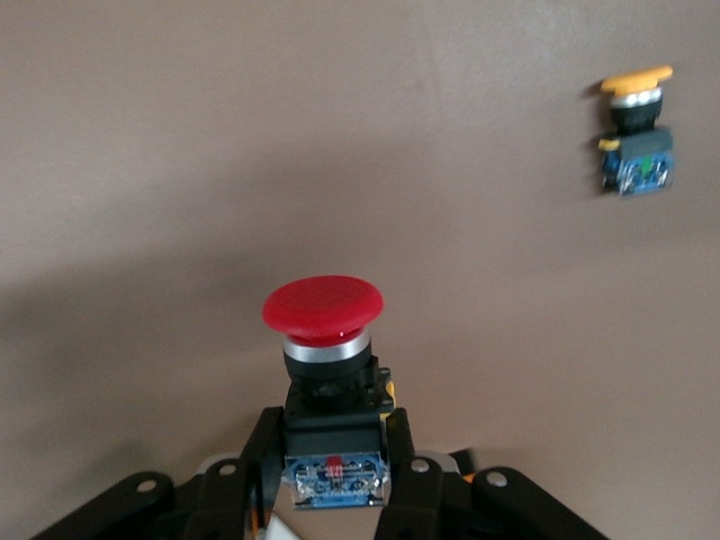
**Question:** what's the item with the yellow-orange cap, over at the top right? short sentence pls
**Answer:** It's a mushroom-head push button with a see-through bluish base.

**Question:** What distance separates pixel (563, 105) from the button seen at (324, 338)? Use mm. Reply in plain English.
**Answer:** The button seen at (324, 338) lies at a distance from pixel (563, 105) of about 264 millimetres.

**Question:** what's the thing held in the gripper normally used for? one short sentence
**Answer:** It's pressed by hand to switch or stop a machine.

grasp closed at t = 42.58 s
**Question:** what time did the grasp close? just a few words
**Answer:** At 42.58 s

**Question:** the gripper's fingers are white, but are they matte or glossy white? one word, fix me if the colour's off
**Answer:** Black

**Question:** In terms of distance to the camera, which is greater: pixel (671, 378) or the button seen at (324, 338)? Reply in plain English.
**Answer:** As for pixel (671, 378) and the button seen at (324, 338), the farther away is pixel (671, 378).

